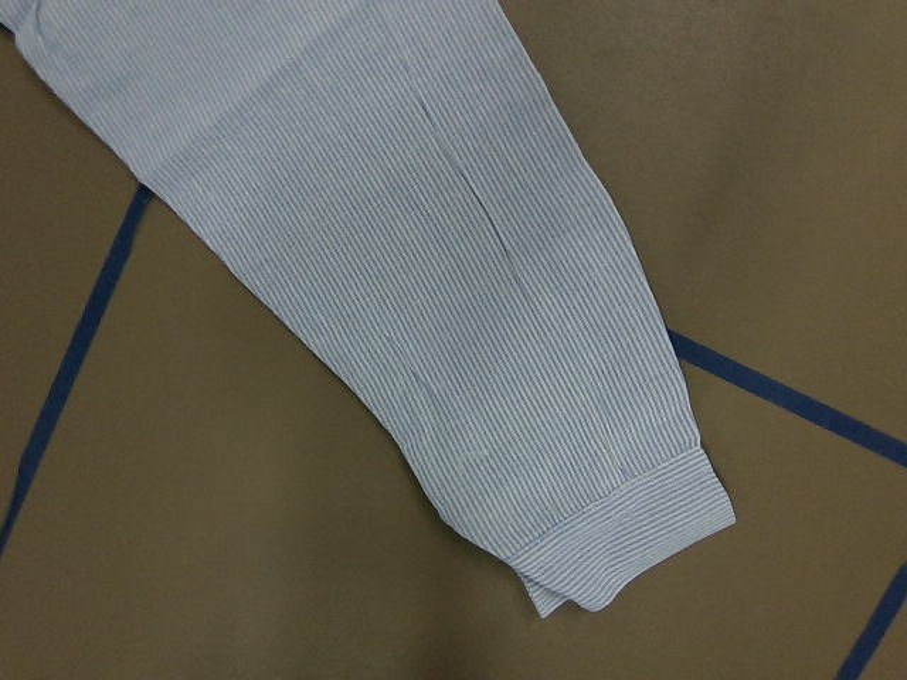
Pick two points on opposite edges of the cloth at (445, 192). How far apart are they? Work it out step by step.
Physical size ≈ 15.9 cm
Edge pixels: (293, 331), (549, 98)
Size in the image = √((549 - 293)² + (331 - 98)²) = 346 px
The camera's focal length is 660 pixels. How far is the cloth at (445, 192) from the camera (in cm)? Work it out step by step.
Distance from the camera = focal length × physical size / size in the image = 660 × 15.9 / 346 = 30.3 cm
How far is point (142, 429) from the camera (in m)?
0.321
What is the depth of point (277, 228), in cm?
30.8
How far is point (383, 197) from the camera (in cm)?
30.2
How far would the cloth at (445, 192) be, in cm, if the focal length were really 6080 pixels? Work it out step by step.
Distance from the camera = focal length × physical size / size in the image = 6080 × 15.9 / 346 = 279.4 cm
